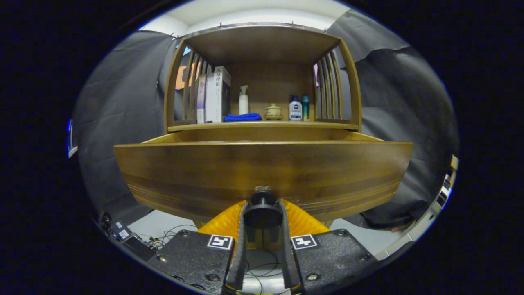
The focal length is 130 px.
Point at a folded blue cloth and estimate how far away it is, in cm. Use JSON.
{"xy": [242, 117], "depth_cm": 49.3}
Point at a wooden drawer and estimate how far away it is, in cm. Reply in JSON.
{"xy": [262, 172], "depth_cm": 12.7}
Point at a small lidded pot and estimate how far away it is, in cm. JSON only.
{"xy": [273, 111], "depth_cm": 55.2}
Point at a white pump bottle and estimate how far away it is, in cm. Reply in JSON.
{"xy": [243, 100], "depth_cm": 57.9}
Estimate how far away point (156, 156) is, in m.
0.120
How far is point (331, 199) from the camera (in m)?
0.141
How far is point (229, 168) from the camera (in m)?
0.125
